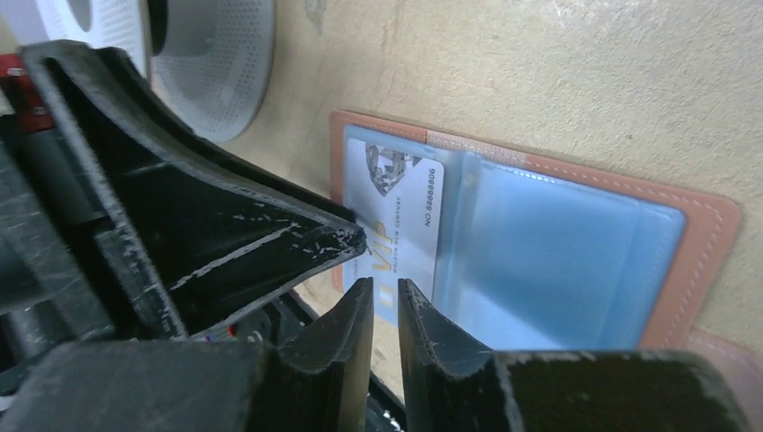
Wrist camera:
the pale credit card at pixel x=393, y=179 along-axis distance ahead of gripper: 5.1 cm
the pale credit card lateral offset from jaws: right: 0.4 cm
